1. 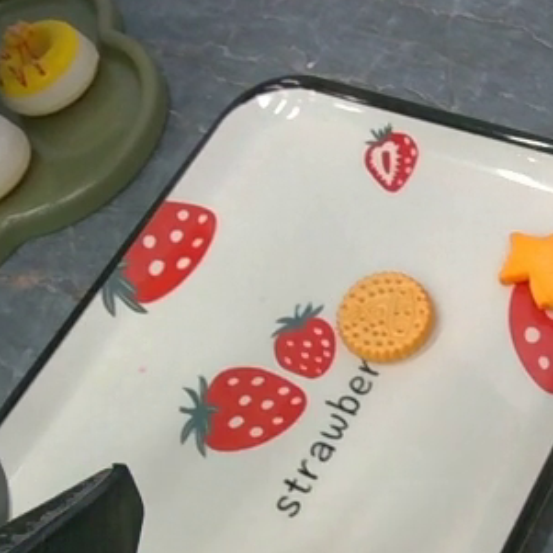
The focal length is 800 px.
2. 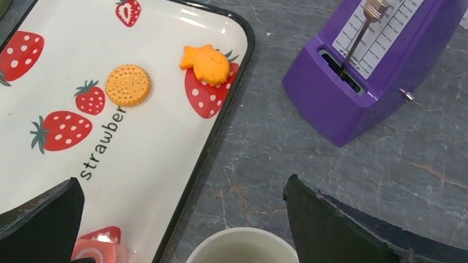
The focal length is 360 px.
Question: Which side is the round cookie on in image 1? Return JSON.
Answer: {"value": "right"}

